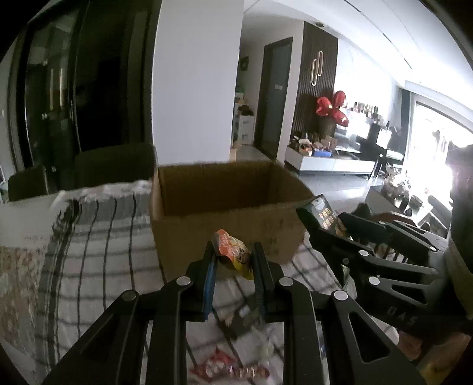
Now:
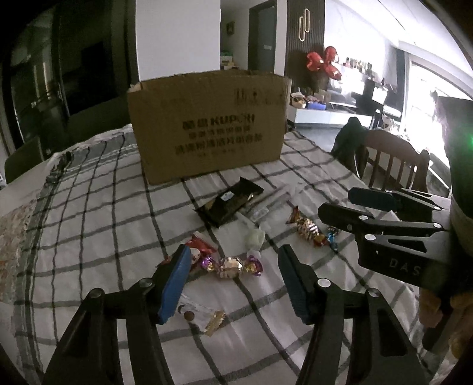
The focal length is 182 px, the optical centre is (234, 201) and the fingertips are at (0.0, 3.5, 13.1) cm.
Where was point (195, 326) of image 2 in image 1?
out of view
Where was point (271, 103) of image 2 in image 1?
[294, 227]
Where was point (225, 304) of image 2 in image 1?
out of view
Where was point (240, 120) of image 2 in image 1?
[263, 243]
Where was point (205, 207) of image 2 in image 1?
[225, 322]
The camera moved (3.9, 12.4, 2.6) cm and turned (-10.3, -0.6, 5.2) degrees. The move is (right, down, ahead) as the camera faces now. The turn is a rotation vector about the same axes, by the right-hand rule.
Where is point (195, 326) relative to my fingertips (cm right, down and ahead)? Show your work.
In image 1: out of view, so can't triangulate
Depth by eye ~ 12.9 cm
Right of the camera ~ -3.4 cm
Down from the camera ~ 10.8 cm
From the fingertips = (right, down, depth) - fingertips = (-3.4, 10.8, 12.9) - (0.0, 3.5, 13.1) = (-3.4, 7.3, -0.2) cm
Between the fingers? no
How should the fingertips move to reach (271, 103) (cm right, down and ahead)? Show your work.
In image 1: (294, 227)
Lens distortion: too large to triangulate
Depth by eye ~ 23.2 cm
Right of the camera ~ 5.3 cm
Down from the camera ~ -14.2 cm
From the fingertips = (right, down, depth) - fingertips = (5.3, -14.2, 23.2) - (0.0, 3.5, 13.1) = (5.3, -17.7, 10.1) cm
Between the fingers? no
